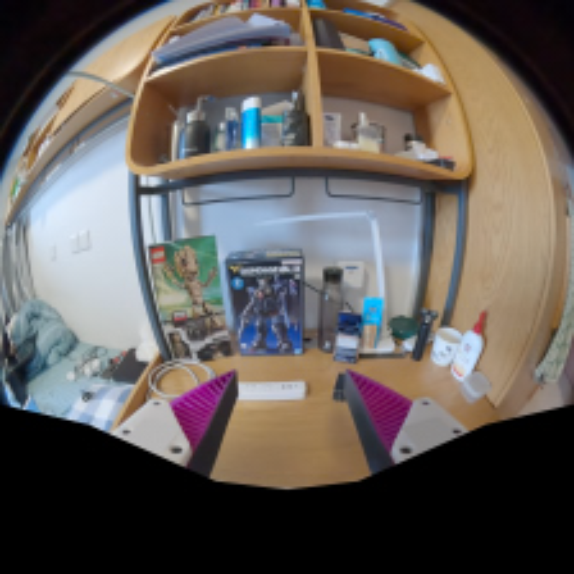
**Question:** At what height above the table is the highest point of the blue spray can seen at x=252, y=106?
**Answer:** About 0.671 m

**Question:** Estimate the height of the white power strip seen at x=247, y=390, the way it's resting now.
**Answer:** About 0.029 m

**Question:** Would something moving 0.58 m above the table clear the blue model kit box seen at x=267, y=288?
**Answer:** Yes

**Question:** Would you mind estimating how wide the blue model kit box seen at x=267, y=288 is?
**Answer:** About 0.182 m

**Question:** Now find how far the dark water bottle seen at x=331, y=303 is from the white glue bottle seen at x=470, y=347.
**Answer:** About 0.419 m

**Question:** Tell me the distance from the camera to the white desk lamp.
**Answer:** About 0.632 m

